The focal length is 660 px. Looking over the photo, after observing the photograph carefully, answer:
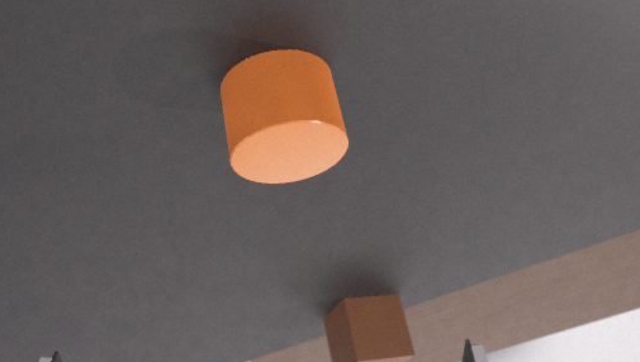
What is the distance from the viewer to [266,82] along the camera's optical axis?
15.9 cm

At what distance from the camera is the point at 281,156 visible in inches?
6.56

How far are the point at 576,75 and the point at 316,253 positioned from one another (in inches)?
5.36

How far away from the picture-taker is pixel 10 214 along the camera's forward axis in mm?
211

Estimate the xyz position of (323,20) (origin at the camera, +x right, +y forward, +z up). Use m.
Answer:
(0.001, 0.158, 0.039)

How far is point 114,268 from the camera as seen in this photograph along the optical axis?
0.868 feet

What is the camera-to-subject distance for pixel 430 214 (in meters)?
0.278

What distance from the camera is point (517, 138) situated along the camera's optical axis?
23.2 centimetres

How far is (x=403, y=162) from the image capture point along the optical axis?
0.760 ft

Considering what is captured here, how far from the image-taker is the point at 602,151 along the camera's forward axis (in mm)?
255

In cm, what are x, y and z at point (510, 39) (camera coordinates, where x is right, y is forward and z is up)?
(5.2, 17.9, 3.9)
